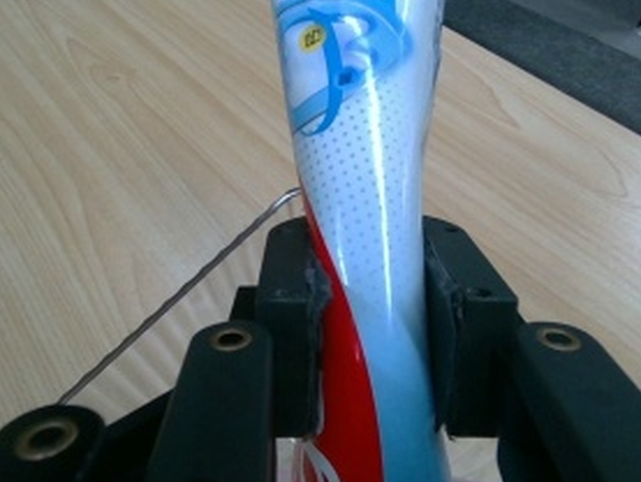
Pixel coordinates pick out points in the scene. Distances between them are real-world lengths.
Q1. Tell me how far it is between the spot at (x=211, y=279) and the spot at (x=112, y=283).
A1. 5.0 centimetres.

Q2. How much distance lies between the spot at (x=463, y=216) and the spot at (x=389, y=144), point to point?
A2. 19.4 centimetres.

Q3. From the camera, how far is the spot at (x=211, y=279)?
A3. 25.1 centimetres.

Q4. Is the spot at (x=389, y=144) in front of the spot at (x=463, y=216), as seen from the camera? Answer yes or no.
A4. Yes.

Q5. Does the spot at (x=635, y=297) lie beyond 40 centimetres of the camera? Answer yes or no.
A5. No.

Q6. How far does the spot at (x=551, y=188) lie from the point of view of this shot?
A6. 27.7 centimetres.

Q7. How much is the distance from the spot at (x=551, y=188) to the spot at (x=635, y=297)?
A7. 7.0 centimetres.

